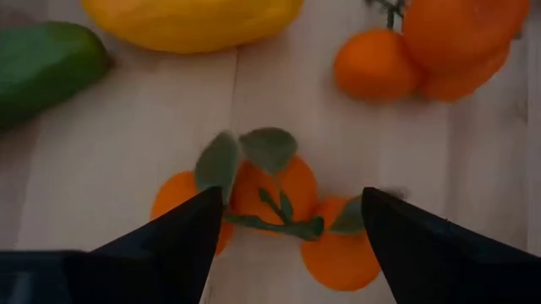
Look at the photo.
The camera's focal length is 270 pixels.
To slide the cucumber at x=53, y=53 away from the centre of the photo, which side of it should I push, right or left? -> right
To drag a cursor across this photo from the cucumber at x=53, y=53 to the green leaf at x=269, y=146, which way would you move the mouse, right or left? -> right
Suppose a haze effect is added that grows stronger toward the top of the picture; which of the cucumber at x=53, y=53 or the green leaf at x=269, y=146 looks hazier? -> the cucumber
